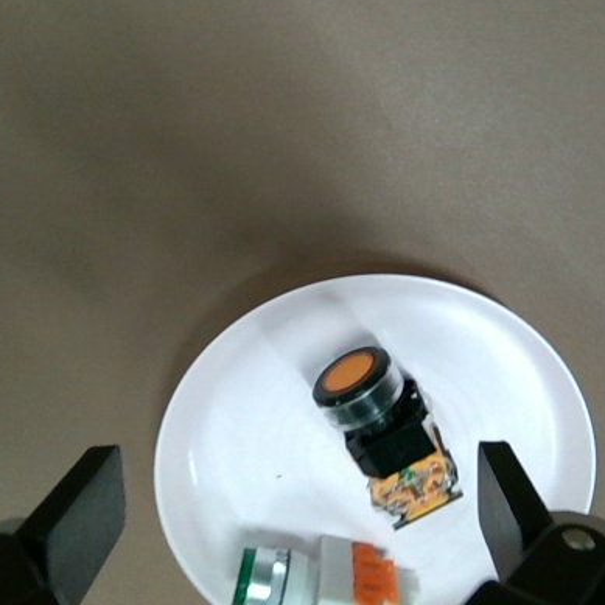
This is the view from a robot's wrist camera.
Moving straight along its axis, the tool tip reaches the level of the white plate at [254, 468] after 0.09 metres.
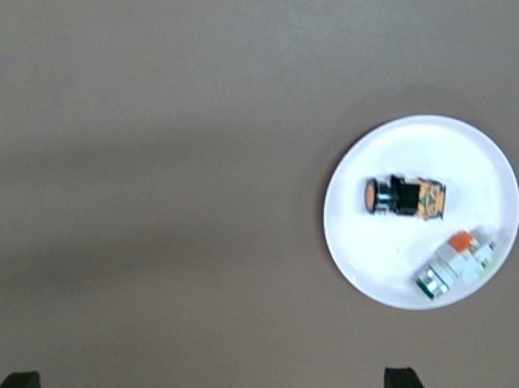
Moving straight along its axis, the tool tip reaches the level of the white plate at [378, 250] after 0.39 metres.
